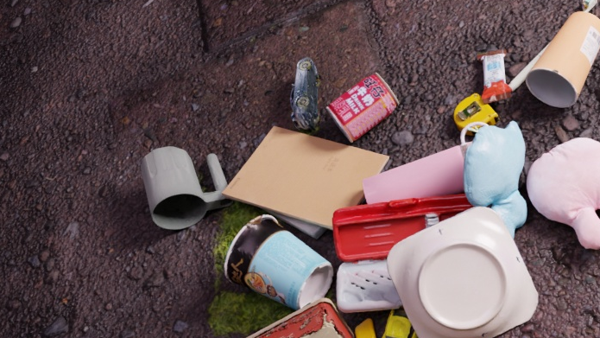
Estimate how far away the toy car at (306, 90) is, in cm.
124.4
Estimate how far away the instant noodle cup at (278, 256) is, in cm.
109.4
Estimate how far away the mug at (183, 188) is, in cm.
123.0
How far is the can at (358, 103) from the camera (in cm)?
119.0
